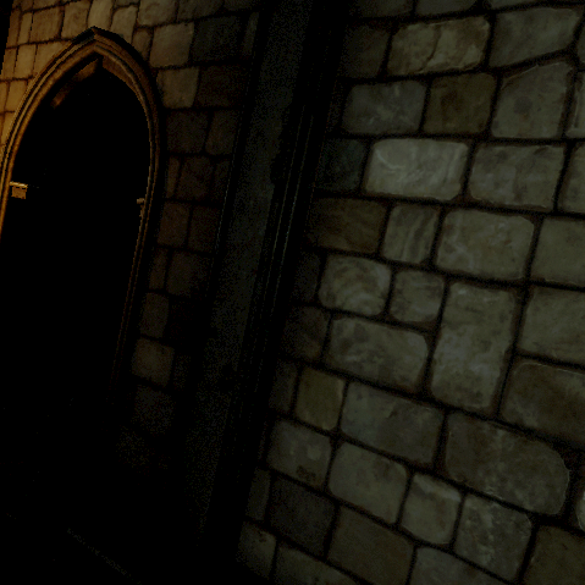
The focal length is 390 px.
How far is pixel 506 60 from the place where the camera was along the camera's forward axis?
2146 mm

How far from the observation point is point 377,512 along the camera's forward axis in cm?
227

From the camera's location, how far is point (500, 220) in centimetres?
212

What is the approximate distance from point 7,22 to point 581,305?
572 cm

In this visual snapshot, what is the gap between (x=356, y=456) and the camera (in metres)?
2.34

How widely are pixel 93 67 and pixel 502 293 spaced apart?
3.96m

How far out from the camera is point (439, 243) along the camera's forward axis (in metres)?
2.23

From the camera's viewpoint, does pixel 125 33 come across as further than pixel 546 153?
Yes

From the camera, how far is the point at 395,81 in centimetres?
239

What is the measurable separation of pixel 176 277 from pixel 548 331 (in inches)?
92.7

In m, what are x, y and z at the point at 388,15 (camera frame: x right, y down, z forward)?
(0.58, -1.68, 2.41)

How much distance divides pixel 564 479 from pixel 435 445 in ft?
1.89

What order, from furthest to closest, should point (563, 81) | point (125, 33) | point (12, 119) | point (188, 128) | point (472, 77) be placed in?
point (12, 119), point (125, 33), point (188, 128), point (472, 77), point (563, 81)

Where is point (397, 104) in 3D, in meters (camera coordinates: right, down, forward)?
(0.62, -1.12, 2.37)

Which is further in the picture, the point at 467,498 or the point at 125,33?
the point at 125,33

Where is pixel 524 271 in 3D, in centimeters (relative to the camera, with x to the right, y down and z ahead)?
(118, -11, 206)

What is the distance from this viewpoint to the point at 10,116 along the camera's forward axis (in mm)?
3957

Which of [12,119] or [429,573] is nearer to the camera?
[429,573]

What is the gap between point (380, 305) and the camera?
2.35 meters

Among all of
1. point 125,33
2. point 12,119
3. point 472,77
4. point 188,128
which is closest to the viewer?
point 472,77

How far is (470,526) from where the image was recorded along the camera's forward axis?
2082 mm

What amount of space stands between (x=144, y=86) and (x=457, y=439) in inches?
134

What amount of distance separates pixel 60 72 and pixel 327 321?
11.6 ft
